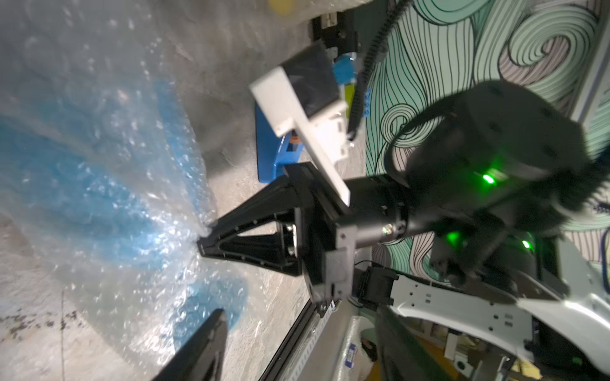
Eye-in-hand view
<question>Is the distance from the camera to point column 63, row 301 greater than the distance to point column 269, row 25?</question>
<answer>no</answer>
<question>I'd like the distance from the camera to point column 453, row 314. In inches, please.</question>
<answer>14.3</answer>
<question>How far from point column 453, row 314 is point column 63, row 301? In inches, please.</question>
<answer>19.2</answer>
<question>Compare point column 373, row 120 with point column 429, row 308: which one is closer to the camera?</question>
<answer>point column 429, row 308</answer>
<question>What's the length of the vector from point column 395, row 352 to point column 373, row 120? In inches, please.</question>
<answer>24.8</answer>
<question>How far are point column 429, row 308 and point column 269, row 25 from each other? In inches, please.</question>
<answer>19.2</answer>
